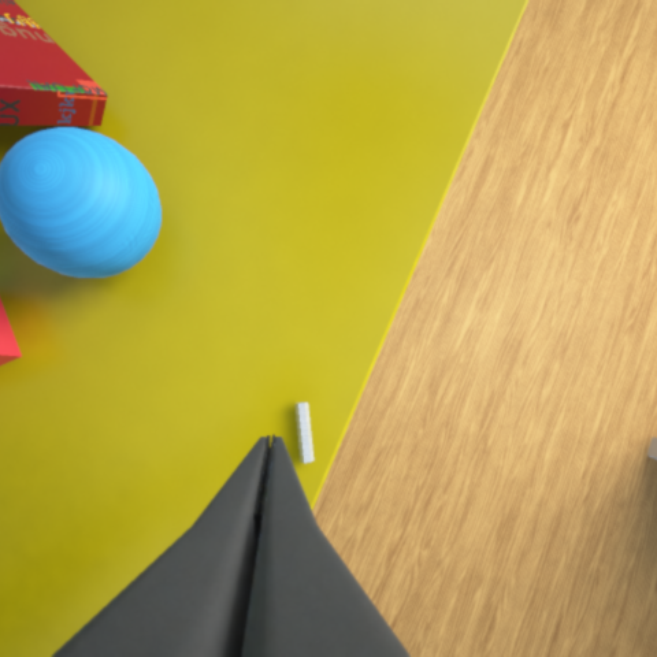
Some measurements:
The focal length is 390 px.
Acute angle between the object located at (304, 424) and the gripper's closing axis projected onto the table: 85 degrees
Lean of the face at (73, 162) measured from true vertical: 67 degrees
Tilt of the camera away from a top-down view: 9 degrees
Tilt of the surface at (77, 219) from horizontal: 37 degrees
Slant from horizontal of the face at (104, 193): 39 degrees
